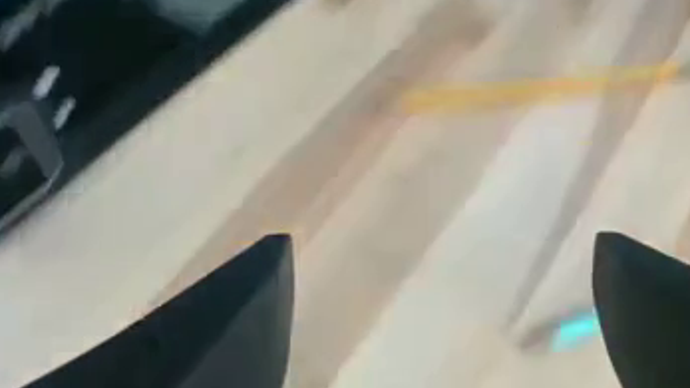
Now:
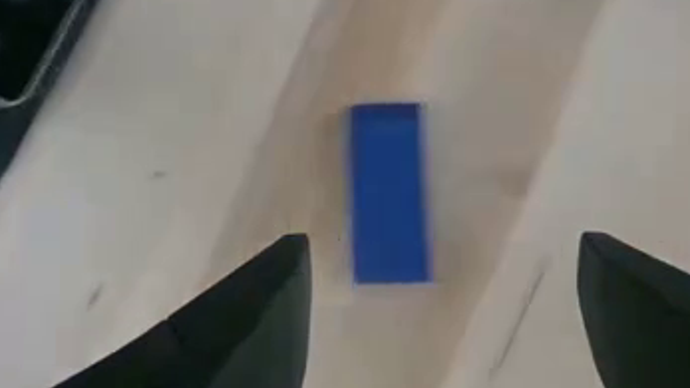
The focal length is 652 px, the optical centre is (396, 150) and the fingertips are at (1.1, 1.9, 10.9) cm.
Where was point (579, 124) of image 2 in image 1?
[372, 356]
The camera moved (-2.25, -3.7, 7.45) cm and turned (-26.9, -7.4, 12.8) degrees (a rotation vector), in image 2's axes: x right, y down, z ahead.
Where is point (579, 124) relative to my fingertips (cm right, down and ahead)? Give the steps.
Same point in image 1: (372, 356)
Lens distortion: small
Corrected for the turn = (372, 356) rotated by (26.9, 7.4, -12.8) degrees = (468, 36)
Shift in x = 468 - 579 = -111 px
Pixels from centre = 468 - 396 = 72 px
Depth = (focal length * move right - pixels from centre * move ahead) / shift = (652 * (-2.25) - 72 * 7.45) / (-111) = (-1467 - 536.4) / (-111) = -2003.4 / (-111) = 18.0 cm
Right of the camera = (x - centre x) * depth / focal length = (579 - 396) * 18.0 / 652 = 5.1 cm
Down from the camera = (y - centre y) * depth / focal length = (124 - 150) * 18.0 / 652 = -0.7 cm
Offset = (right, down, depth) - fingertips = (5.1, -0.7, 18.0) - (1.1, 1.9, 10.9) = (4.0, -2.6, 7.1) cm
Is that point where the fingertips would close? no
